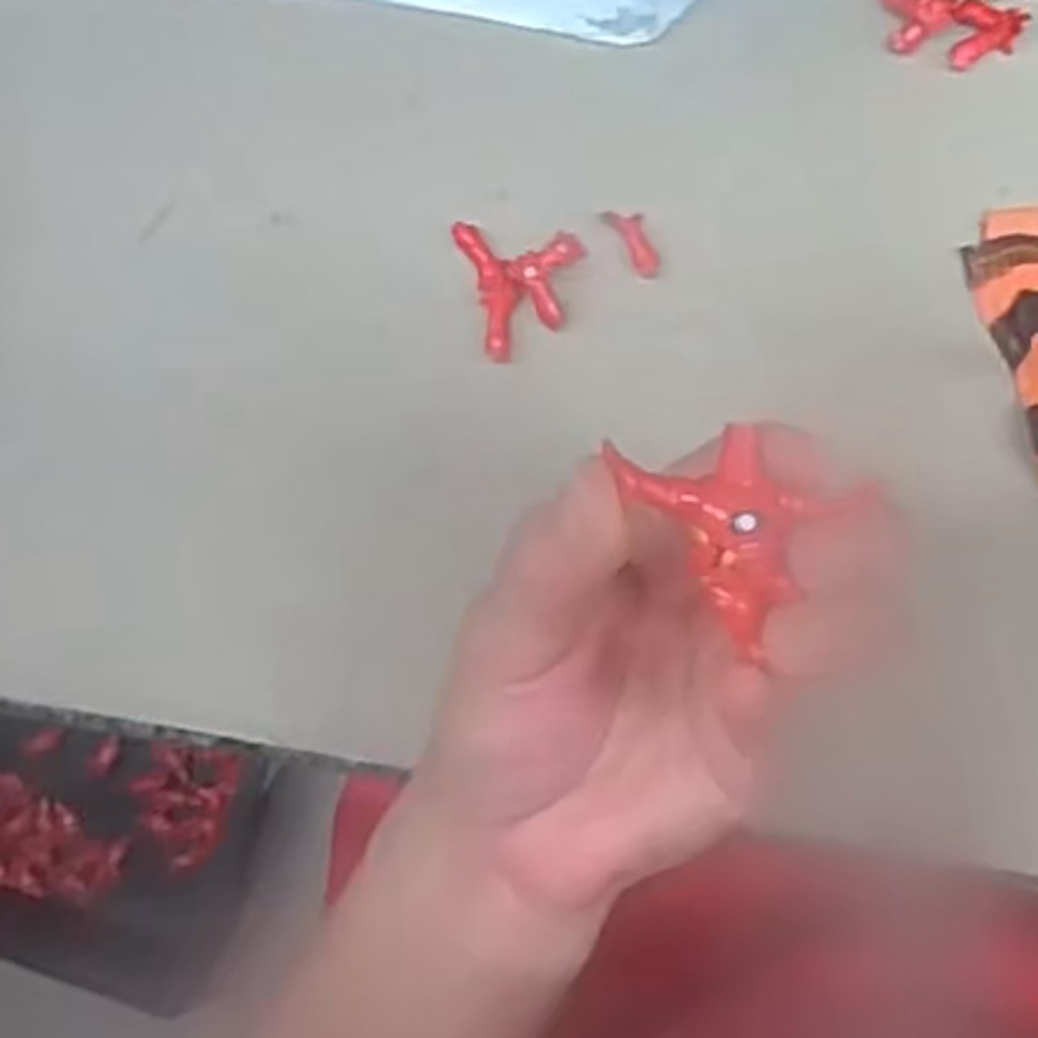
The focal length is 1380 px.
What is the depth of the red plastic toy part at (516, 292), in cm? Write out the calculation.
Edges: (572, 234), (490, 360)
Actual span ≈ 4.4 cm
Span in the image = √((572 − 490)² + (360 − 234)²) = 150 px
Distance = focal length × actual span ÷ span in the image = 1380 × 4.4 ÷ 150 = 40.5 cm
